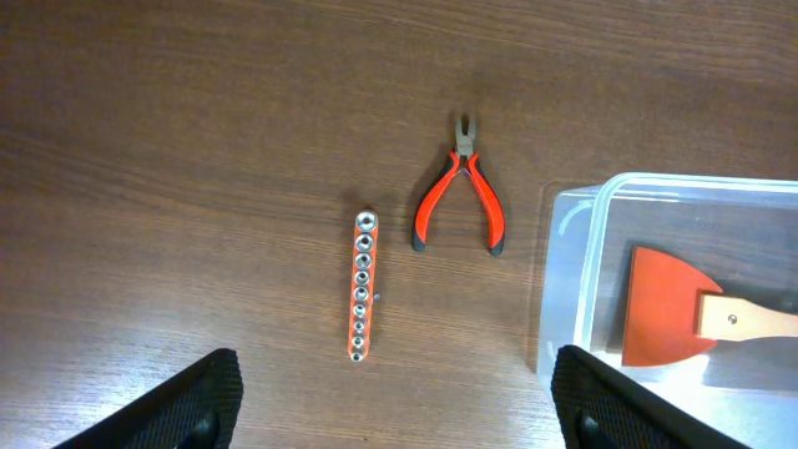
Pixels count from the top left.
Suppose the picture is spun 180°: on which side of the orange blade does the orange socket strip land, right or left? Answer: Right
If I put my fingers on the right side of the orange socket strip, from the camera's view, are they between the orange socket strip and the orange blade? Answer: Yes
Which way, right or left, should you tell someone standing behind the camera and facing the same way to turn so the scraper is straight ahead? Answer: Right
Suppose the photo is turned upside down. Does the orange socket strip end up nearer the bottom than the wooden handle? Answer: Yes
